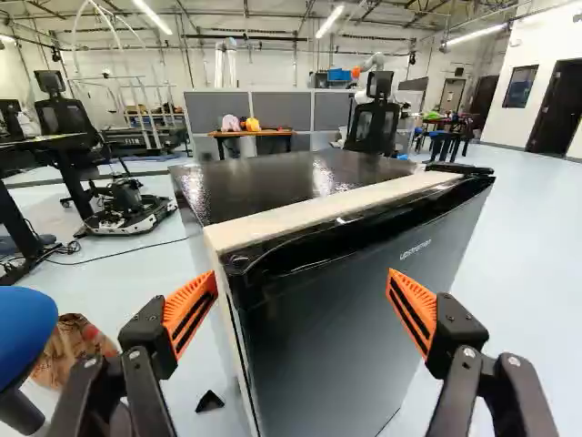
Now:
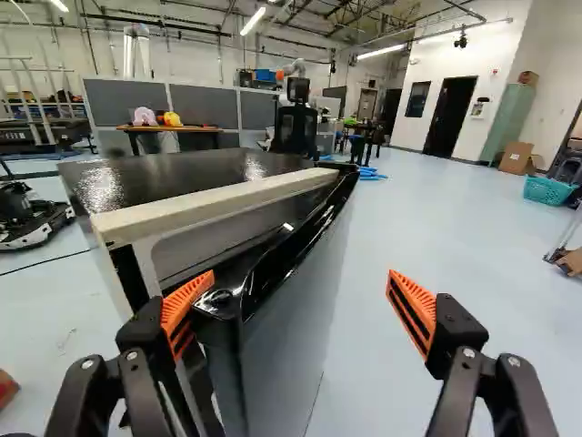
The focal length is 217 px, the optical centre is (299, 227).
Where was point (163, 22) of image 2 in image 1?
[247, 35]
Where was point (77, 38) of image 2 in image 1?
[178, 57]
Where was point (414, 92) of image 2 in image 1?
[514, 78]
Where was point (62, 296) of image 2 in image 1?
[160, 277]
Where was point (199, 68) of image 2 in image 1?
[276, 75]
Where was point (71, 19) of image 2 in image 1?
[174, 41]
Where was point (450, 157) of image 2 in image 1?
[564, 155]
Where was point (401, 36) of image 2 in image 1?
[498, 16]
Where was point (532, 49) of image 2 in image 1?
out of view
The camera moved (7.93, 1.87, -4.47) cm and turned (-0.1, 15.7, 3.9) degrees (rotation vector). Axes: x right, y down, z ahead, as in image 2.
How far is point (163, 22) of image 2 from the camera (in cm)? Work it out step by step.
In image 1: (247, 35)
Lens distortion: too large to triangulate
Depth by eye ≈ 455.5 cm
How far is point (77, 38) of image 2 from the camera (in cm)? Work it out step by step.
In image 1: (178, 57)
Lens distortion: too large to triangulate
Depth by eye ≈ 397.8 cm
